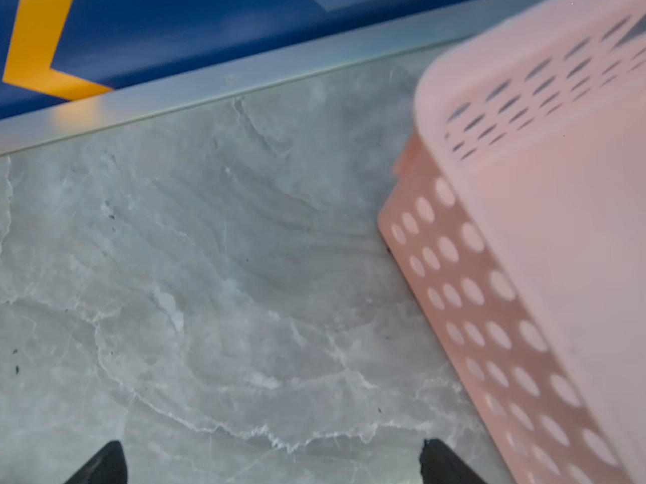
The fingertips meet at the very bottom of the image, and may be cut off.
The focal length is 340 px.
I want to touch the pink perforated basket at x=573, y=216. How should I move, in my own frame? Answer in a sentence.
From the current fingertip position, the pink perforated basket at x=573, y=216 is reached by moving 5.8 inches right, 1.4 inches up and 3.8 inches forward.

